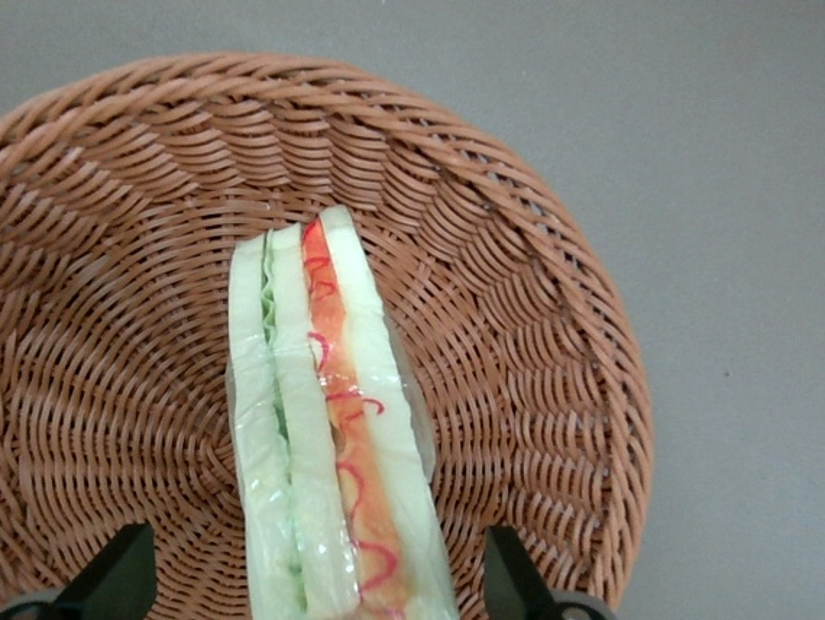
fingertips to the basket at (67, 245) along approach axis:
7.3 cm
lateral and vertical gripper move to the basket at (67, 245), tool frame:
Left by 10.5 cm / up by 8.5 cm
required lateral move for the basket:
Left
